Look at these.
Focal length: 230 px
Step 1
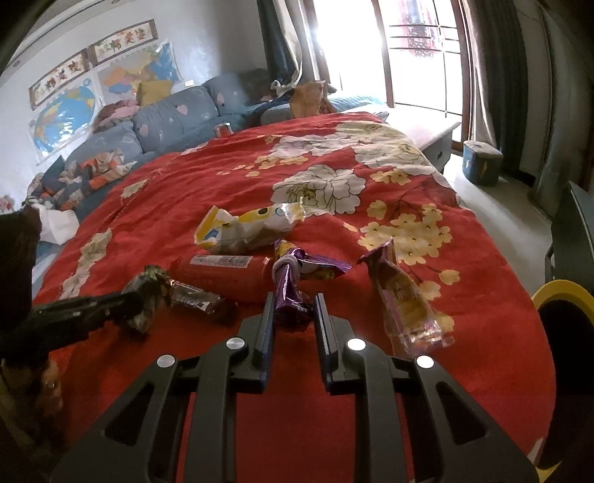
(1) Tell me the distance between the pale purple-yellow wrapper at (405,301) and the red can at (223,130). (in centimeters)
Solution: 82.8 centimetres.
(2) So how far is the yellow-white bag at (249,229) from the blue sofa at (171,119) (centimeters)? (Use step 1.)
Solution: 250.3 centimetres.
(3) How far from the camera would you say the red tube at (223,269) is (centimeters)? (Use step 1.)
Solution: 15.2 centimetres.
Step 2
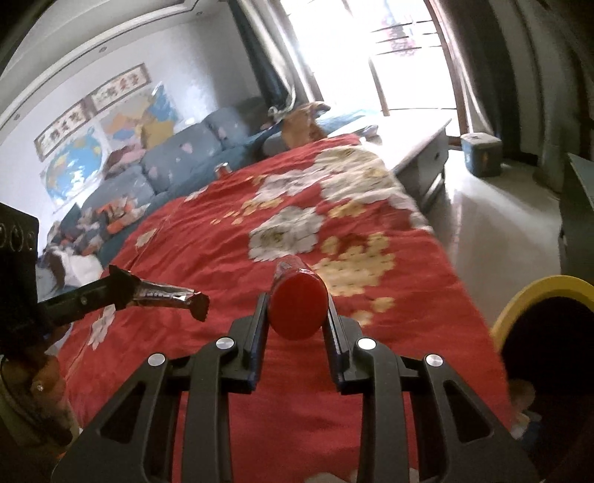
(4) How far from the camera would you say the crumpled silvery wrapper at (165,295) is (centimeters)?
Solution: 13.4 centimetres.
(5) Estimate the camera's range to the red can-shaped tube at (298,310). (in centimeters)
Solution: 9.7 centimetres.
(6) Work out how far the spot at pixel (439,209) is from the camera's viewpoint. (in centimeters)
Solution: 106.0 centimetres.
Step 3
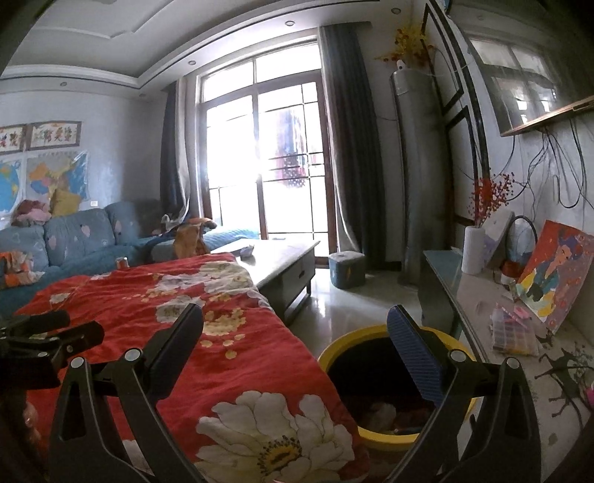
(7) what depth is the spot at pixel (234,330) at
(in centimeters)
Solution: 33.2 centimetres.
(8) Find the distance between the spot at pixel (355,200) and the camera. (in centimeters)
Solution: 187.6 centimetres.
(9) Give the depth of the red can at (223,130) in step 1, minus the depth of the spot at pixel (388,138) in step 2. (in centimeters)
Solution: -20.6 centimetres.
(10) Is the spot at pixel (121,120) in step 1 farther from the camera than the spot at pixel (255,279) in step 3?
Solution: Yes.
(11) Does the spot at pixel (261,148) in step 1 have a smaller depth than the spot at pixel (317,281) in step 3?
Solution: Yes.
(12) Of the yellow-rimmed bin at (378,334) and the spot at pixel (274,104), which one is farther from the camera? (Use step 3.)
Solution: The spot at pixel (274,104).
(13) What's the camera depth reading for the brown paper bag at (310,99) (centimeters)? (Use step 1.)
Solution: 80.7 centimetres.
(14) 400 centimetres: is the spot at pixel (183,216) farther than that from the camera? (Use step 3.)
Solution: No.
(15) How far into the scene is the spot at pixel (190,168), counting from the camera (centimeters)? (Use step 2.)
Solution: 225.3 centimetres.
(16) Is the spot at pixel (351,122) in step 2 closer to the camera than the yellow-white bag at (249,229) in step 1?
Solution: No.
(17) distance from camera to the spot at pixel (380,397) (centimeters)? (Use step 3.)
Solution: 36.2 centimetres.
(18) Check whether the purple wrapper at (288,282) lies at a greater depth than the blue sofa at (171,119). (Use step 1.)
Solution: No.
